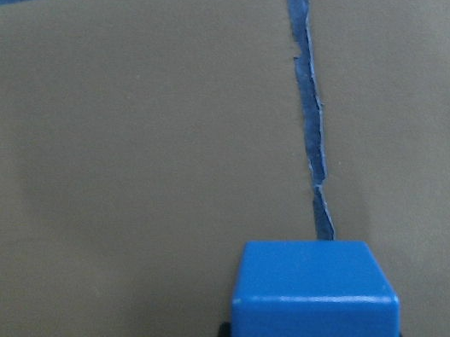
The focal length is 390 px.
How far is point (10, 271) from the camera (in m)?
0.189
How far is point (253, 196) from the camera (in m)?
0.178
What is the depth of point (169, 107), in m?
0.178
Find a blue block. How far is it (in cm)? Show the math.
Pixel: (299, 289)
Edges: (236, 288), (392, 288)
Apparent span = 392 - 236 = 156 px
Physical span ≈ 4.6 cm
Depth = focal length · physical span / apparent span = 390 · 4.6 / 156 = 11.5 cm
